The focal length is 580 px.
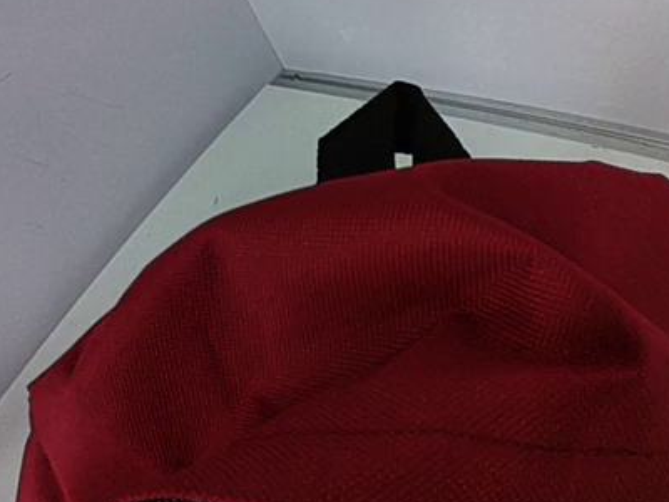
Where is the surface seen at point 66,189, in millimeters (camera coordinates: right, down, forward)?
(-325, -68, 643)

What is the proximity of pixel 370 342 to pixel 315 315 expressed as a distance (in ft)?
0.040

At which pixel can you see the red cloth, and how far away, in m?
[418, 343], 0.104 m

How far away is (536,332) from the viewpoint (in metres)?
0.100

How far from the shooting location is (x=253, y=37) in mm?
777

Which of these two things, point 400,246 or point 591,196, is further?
point 591,196

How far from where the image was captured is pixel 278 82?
2.654ft

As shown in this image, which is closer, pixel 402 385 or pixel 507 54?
pixel 402 385

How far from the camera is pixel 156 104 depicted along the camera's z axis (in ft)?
2.297

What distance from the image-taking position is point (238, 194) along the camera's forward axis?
26.35 inches

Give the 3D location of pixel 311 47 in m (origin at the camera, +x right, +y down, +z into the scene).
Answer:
(-0.032, -0.276, 0.751)

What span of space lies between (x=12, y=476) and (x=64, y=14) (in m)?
0.521

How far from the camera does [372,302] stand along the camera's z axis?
109 millimetres

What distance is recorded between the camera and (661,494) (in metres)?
0.084

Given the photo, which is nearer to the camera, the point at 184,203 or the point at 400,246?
the point at 400,246

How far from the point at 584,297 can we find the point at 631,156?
1.525ft

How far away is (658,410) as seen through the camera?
0.089 metres

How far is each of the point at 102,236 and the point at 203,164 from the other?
162mm
